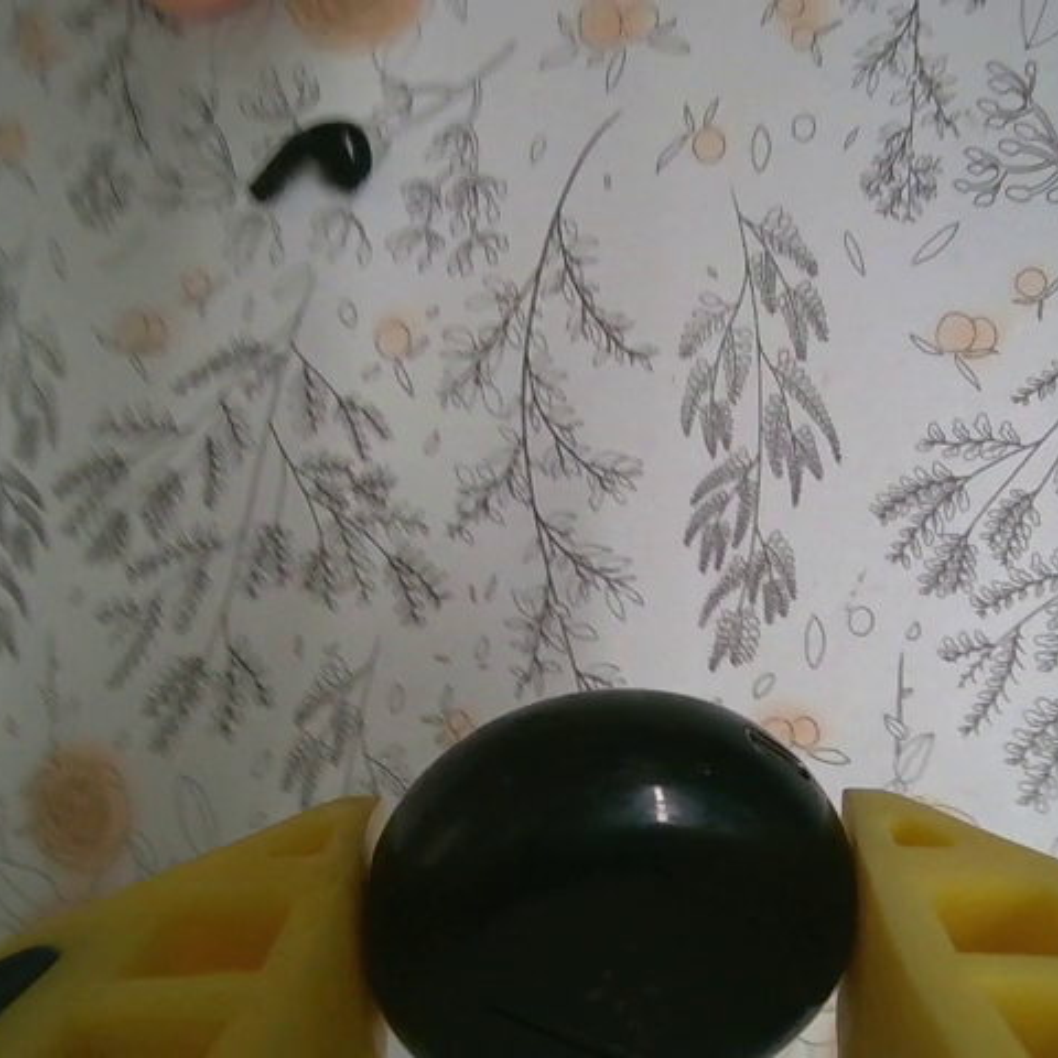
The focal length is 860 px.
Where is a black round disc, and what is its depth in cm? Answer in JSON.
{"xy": [616, 876], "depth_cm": 7.2}
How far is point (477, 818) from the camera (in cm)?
7.4
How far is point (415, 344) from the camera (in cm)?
21.0
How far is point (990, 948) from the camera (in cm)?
7.0
